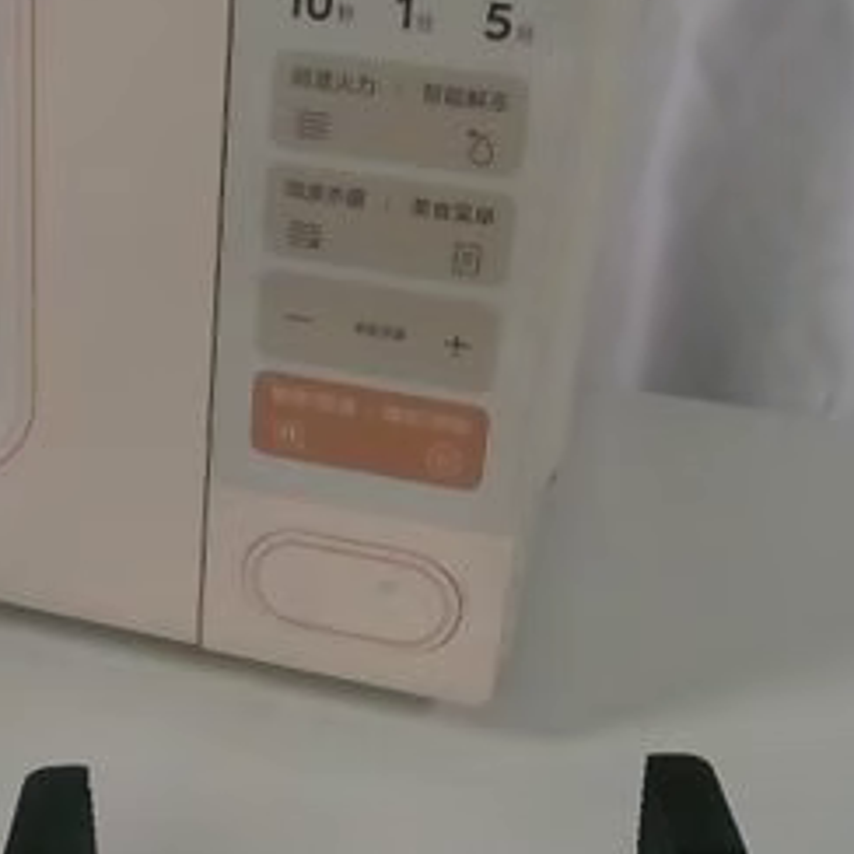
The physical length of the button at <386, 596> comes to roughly 2.3 inches.
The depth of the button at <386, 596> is 14.1 inches.
